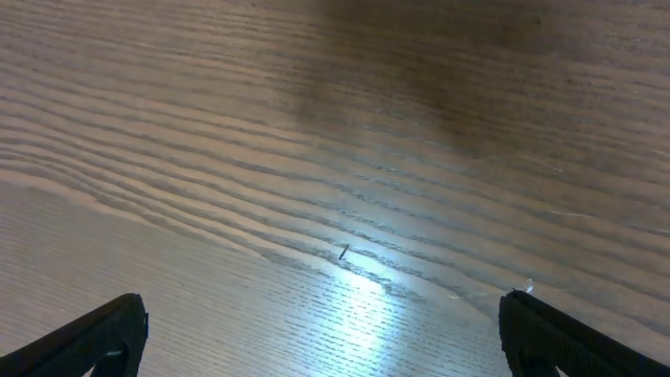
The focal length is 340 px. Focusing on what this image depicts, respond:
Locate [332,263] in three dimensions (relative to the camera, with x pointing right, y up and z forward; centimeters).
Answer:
(-0.3, -4.4, 20.2)

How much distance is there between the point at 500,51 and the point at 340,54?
8.1 centimetres

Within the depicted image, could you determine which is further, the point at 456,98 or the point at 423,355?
the point at 423,355

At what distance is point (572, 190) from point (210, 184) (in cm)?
20.1

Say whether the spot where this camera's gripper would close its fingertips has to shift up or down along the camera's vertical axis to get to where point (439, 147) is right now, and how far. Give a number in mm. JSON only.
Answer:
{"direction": "up", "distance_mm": 56}

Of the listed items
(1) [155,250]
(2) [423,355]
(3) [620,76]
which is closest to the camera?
(3) [620,76]

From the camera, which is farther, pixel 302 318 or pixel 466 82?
pixel 302 318

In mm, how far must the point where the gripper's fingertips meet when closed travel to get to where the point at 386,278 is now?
107

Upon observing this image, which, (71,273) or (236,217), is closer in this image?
(236,217)

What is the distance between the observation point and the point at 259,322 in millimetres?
219

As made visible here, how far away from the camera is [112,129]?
219 millimetres

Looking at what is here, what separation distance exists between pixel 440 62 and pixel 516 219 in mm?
91

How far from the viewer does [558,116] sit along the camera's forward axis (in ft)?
0.544

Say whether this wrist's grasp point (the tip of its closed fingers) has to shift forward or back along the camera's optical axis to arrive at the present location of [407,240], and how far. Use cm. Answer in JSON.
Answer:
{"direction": "forward", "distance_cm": 9.6}

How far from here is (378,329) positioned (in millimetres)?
203

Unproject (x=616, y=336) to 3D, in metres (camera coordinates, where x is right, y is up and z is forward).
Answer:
(0.146, -0.077, 0.176)

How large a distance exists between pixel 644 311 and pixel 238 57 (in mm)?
255

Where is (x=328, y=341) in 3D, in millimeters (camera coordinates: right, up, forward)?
(-6, -95, 211)

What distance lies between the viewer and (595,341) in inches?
2.46

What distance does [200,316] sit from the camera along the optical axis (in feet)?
0.749

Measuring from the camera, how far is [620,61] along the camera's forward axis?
0.157 m

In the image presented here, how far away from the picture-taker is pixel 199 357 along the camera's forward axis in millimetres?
234

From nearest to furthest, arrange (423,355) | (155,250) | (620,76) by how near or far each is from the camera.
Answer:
1. (620,76)
2. (423,355)
3. (155,250)

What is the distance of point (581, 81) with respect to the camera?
0.161m

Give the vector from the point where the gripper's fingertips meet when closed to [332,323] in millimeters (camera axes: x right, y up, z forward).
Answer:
(-2, -48, 114)

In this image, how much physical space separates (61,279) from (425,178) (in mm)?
270

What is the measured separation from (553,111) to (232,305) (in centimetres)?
21.6
